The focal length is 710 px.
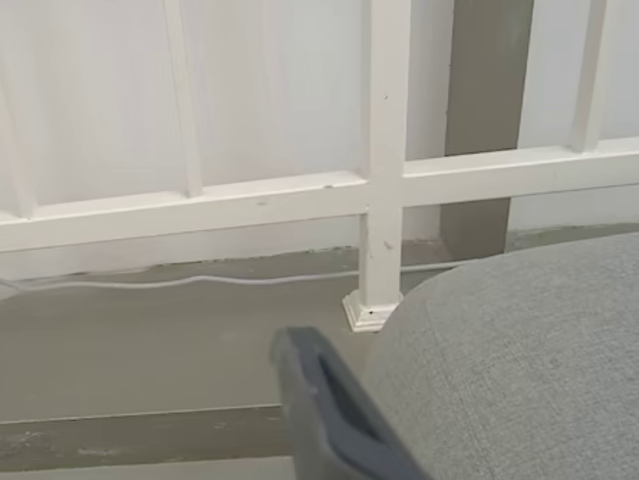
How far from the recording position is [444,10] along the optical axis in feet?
3.21

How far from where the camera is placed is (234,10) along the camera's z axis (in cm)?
92.1

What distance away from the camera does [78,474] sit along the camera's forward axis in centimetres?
72.4

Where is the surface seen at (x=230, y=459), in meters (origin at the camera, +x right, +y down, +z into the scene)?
(-0.091, 0.237, 0.751)

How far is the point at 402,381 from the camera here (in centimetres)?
43.5

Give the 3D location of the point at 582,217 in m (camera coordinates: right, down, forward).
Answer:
(0.324, -0.024, 1.037)

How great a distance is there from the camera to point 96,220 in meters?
0.75

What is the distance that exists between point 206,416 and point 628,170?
0.48m

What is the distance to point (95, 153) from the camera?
975mm

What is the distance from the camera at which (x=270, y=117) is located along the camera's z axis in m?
0.99

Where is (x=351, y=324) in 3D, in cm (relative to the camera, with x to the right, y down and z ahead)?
(3.5, 9.9, 85.8)

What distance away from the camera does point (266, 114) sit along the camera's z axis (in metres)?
0.98

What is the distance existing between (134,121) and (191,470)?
48.7 centimetres

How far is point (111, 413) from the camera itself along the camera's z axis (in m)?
0.72
